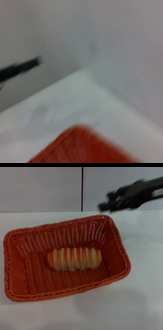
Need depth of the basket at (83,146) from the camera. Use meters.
About 0.417 m.
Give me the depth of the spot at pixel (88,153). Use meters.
About 0.412 m.
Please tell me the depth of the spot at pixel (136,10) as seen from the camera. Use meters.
About 0.383 m.
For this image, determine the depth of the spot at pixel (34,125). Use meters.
About 0.566 m.
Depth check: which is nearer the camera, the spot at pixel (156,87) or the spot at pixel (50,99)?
The spot at pixel (156,87).
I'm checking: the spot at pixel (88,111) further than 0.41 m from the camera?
Yes.
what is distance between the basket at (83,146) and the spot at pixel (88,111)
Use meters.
About 0.157 m.
